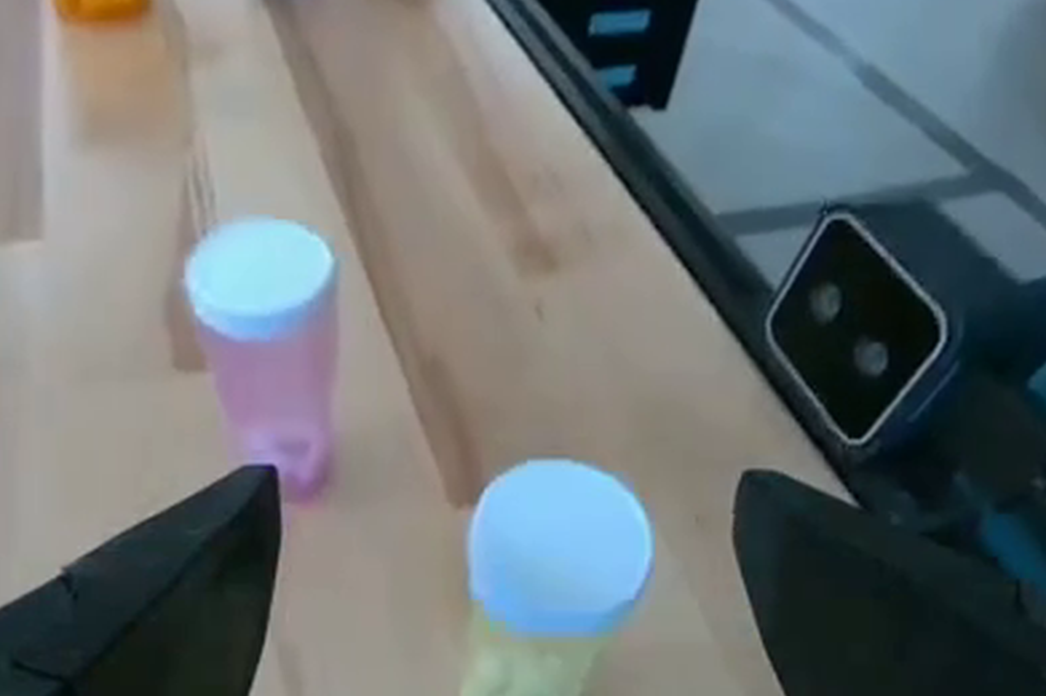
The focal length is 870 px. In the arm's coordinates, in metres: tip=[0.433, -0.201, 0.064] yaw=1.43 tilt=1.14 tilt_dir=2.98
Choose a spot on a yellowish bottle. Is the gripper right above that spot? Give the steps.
Yellowish bottle: pixel (549, 609)
Spot straight below the gripper: (512, 583)
Error right in the image ≈ 0.005 m
Error up in the image ≈ -0.004 m
Image right, in the arm's axes = (cos(yaw), sin(yaw)) = (cos(1.43), sin(1.43)) = (0.140, 0.990)
Image up, in the arm's axes = (-sin(yaw), cos(yaw)) = (-0.990, 0.140)
Move = error right × image right + error up × image up = 0.005 × (0.140, 0.990) + (-0.004) × (-0.990, 0.140) = (0.005, 0.004) m
New position = tip + move = (0.433, -0.201) + (0.005, 0.004) = (0.438, -0.197) m
Distance to move = √(0.005² + 0.004²) = 0.006 m
Lined up (within 0.02 m)? 0.006 < 0.02, so yes
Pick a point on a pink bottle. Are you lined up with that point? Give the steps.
Pink bottle: pixel (260, 354)
Spot straight below the gripper: (512, 583)
Error right in the image ≈ -0.043 m
Error up in the image ≈ 0.048 m
Image right, in the arm's axes = (cos(yaw), sin(yaw)) = (cos(1.43), sin(1.43)) = (0.140, 0.990)
Image up, in the arm's axes = (-sin(yaw), cos(yaw)) = (-0.990, 0.140)
Move = error right × image right + error up × image up = -0.043 × (0.140, 0.990) + 0.048 × (-0.990, 0.140) = (-0.054, -0.036) m
New position = tip + move = (0.433, -0.201) + (-0.054, -0.036) = (0.379, -0.237) m
Distance to move = √((-0.054)² + (-0.036)²) = 0.065 m
Lined up (within 0.02 m)? 0.065 ≥ 0.02, so no
